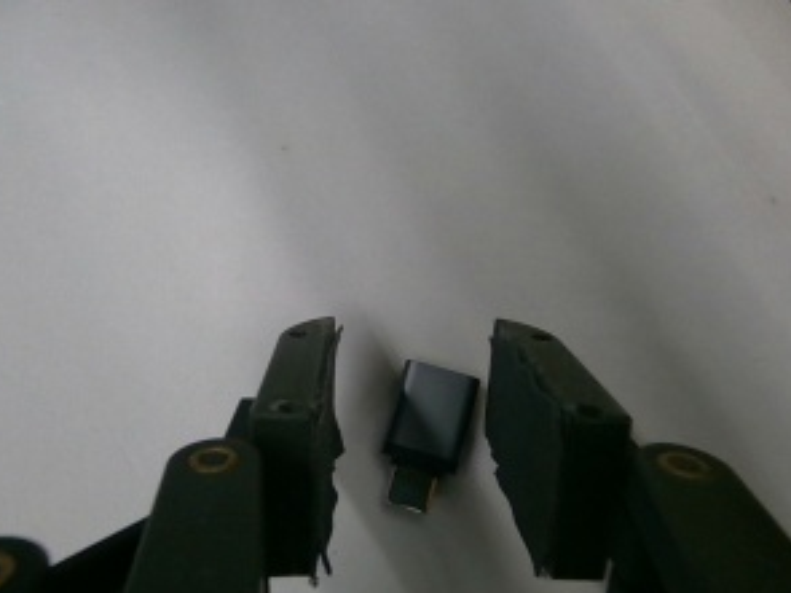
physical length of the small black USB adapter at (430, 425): 2.7 cm.
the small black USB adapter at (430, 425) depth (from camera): 10.7 cm.
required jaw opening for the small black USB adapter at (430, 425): 1.3 cm.
